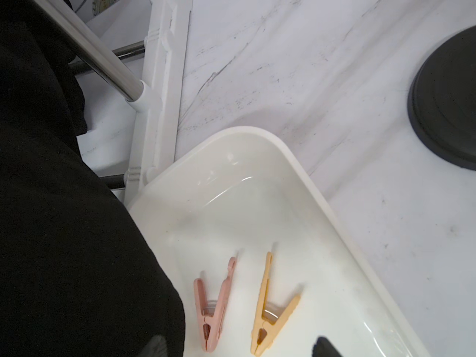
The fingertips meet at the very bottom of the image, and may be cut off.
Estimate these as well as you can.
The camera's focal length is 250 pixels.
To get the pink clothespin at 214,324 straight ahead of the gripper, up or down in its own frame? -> down
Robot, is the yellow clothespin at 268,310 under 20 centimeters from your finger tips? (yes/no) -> yes
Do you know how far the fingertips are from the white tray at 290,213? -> approximately 14.6 centimeters
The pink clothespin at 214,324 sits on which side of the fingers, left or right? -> left
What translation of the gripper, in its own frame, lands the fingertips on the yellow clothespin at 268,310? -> right: 2.5 centimeters / down: 7.9 centimeters / forward: 9.4 centimeters
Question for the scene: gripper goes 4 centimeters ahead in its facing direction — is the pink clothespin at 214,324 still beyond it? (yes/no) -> yes
